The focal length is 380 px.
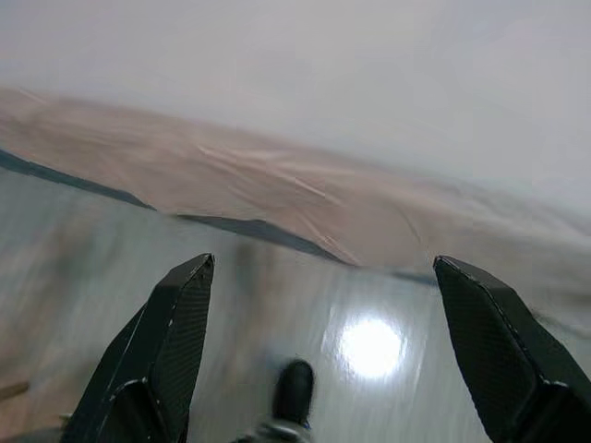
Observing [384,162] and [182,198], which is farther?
[182,198]

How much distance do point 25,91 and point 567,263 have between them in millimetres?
504

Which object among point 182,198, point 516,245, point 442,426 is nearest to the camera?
point 516,245

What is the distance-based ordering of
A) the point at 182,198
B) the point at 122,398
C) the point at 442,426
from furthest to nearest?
the point at 442,426, the point at 182,198, the point at 122,398

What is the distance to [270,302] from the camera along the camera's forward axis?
0.68 m

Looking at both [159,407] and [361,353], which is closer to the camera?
[159,407]

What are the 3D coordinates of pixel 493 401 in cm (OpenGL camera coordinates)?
(4.2, -3.9, -7.8)

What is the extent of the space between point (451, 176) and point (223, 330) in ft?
1.68

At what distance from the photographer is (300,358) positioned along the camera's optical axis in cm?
65.6

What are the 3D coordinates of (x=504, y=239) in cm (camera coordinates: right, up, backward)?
(16.6, -1.7, -29.4)

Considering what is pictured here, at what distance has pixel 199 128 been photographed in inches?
12.56

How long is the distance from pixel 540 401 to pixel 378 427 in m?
0.64

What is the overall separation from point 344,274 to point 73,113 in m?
0.50

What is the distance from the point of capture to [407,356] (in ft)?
2.12

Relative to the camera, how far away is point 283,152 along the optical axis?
0.31m

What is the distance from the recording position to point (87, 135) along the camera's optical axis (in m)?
0.35

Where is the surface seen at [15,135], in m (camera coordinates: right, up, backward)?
(-0.305, 0.090, -0.414)

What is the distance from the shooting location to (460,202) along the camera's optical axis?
0.29 metres

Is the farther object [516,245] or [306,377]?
[306,377]

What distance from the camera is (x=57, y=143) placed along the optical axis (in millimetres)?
385

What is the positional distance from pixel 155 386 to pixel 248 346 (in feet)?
2.05

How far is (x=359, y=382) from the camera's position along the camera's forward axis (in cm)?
63.8

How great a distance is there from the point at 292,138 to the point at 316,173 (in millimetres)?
35
